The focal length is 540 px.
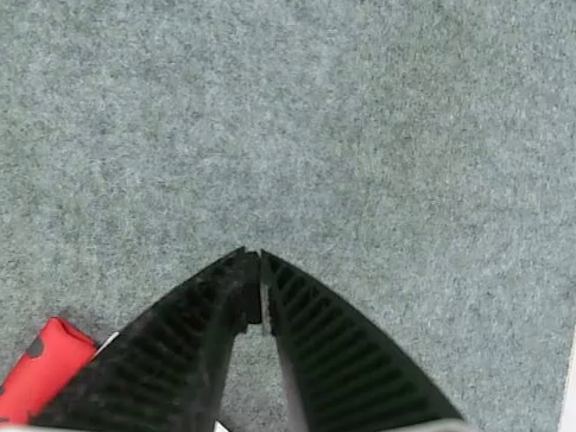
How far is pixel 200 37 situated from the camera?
0.858 ft

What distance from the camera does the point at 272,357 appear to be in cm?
29.6

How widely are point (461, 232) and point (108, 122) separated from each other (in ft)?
0.71

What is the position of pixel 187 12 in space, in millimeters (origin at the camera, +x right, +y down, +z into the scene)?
(-49, -98, 258)

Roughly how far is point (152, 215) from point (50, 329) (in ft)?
0.22

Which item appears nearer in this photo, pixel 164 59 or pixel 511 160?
pixel 164 59

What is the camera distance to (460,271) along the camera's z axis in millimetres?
340

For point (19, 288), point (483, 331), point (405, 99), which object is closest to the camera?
point (19, 288)

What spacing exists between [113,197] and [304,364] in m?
0.18

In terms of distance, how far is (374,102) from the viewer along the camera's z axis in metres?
0.30

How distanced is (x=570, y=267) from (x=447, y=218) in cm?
11.1

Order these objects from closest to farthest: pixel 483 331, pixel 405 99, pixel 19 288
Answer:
pixel 19 288 → pixel 405 99 → pixel 483 331

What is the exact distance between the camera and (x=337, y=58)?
0.29 m

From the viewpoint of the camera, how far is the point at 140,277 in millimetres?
263

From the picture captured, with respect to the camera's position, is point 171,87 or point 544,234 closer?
point 171,87

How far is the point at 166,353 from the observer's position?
0.317ft

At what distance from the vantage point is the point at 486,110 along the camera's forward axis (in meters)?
0.34

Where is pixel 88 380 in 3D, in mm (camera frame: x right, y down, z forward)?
(-33, 27, 90)

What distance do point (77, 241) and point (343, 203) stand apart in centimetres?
14.1

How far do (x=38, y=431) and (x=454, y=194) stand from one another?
0.29 metres

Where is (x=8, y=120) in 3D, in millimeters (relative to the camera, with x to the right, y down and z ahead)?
(-121, -42, 232)

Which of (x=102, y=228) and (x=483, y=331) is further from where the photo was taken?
(x=483, y=331)

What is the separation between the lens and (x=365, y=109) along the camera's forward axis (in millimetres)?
302
